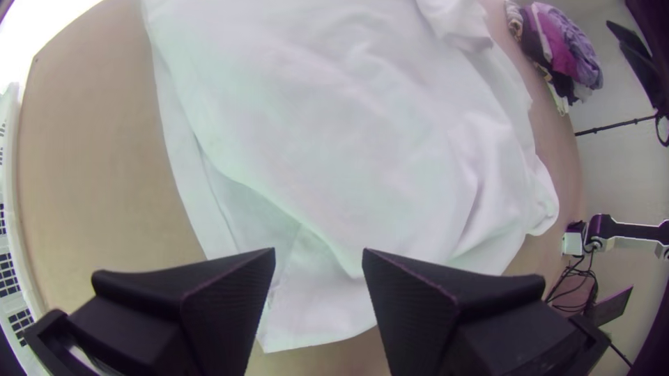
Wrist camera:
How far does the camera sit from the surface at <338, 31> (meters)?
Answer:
0.217
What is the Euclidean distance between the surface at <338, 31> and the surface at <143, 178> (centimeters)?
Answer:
24.3
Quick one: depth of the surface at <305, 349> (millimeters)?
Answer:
192
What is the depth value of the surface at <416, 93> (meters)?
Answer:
0.218
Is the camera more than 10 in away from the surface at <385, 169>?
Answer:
No
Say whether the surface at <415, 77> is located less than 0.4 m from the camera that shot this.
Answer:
Yes
